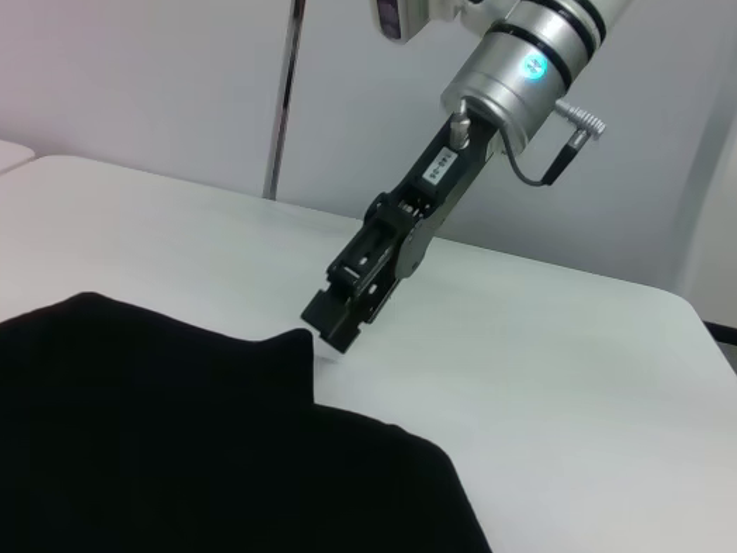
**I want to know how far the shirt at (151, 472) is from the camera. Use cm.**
36.5 centimeters from the camera.

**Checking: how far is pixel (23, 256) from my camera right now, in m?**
Estimated at 0.551 meters.

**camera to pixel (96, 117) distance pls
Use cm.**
75.6 centimeters from the camera.

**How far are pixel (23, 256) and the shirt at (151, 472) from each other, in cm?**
That's roughly 24.5 centimeters.

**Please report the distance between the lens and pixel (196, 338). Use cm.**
Close to 47.4 centimeters.

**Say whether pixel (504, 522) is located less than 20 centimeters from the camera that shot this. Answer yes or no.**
No.

